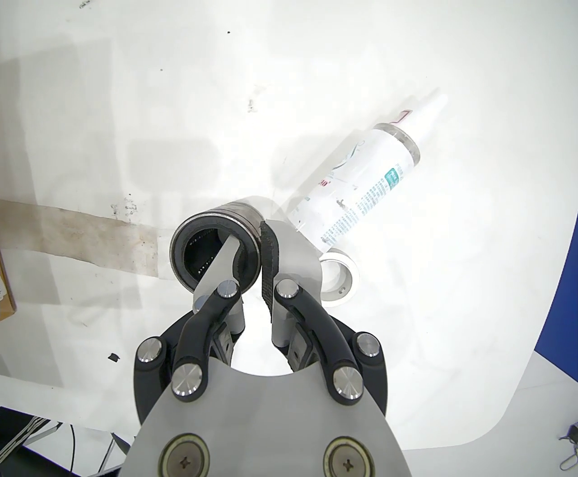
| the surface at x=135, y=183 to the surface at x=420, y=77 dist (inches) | 10 |
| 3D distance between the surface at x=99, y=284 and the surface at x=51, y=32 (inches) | 9 |
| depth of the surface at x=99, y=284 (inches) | 8 |
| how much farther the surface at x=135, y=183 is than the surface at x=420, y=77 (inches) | 1 |
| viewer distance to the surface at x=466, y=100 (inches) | 6 |
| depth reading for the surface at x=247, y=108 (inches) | 7 |
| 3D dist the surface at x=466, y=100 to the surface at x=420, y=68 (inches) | 2 |
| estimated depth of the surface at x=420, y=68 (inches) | 6 |
